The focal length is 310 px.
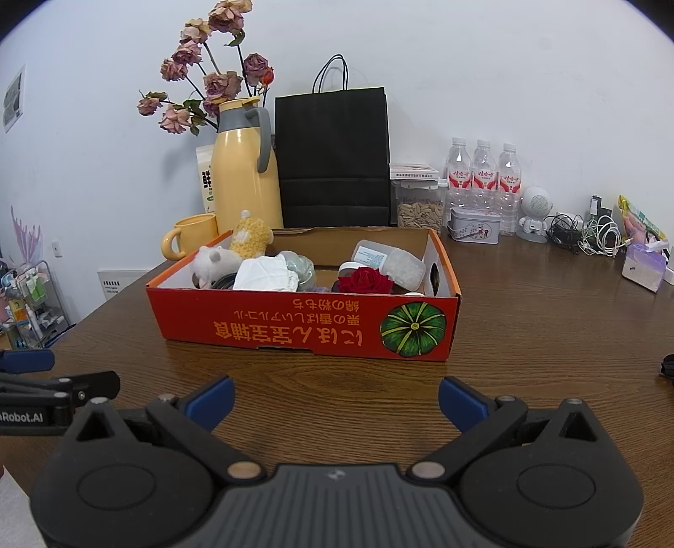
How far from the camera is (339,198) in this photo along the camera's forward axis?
0.657 meters

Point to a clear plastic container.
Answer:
[388,261]

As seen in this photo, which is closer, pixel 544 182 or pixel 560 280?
pixel 560 280

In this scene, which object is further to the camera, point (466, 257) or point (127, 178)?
point (127, 178)

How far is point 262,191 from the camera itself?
1.842 feet

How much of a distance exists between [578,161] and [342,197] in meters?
0.631

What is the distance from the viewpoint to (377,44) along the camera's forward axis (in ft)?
1.827

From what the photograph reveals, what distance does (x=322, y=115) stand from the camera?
0.586m

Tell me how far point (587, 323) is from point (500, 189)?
1.374ft

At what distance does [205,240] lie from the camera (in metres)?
0.595

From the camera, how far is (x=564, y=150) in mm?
567

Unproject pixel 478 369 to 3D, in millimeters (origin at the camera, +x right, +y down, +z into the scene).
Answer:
(134, 62, 275)

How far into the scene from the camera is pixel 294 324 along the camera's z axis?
0.290 m

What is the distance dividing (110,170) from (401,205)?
40.99 inches

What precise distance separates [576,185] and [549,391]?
26.84 inches

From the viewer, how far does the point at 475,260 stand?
52.6cm

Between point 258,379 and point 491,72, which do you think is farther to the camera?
point 491,72

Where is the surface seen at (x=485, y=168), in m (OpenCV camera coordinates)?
(0.343, -0.316, 0.624)
